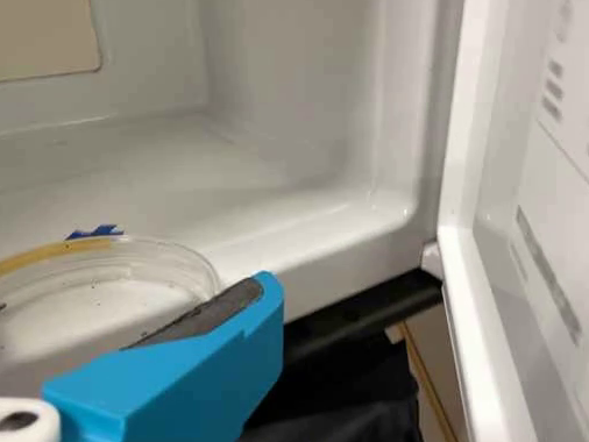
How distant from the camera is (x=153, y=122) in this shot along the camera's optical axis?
1.402 feet

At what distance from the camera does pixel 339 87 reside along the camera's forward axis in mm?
294

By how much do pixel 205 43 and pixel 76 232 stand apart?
0.230m

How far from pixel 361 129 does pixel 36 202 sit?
0.186 meters

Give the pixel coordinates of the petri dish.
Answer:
[83, 326]

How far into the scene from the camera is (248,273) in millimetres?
232

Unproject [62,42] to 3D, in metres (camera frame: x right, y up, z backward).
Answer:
(-0.169, 0.130, -0.394)

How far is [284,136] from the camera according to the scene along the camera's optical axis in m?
0.353

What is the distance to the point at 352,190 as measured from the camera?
29.4 cm

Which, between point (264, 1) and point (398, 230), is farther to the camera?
point (264, 1)

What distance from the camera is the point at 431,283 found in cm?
27.8

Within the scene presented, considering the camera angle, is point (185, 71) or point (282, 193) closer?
point (282, 193)

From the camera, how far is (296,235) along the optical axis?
26.0 centimetres

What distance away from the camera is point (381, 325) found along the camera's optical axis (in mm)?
265

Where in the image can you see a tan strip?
(43, 255)

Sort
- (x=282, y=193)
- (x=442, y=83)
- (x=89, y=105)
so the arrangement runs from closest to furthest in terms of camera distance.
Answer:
1. (x=442, y=83)
2. (x=282, y=193)
3. (x=89, y=105)

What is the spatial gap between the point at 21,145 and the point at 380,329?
0.940 ft

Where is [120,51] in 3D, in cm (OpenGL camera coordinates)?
(-13.4, 13.1, -41.5)

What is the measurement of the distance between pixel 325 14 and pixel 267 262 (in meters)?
0.145
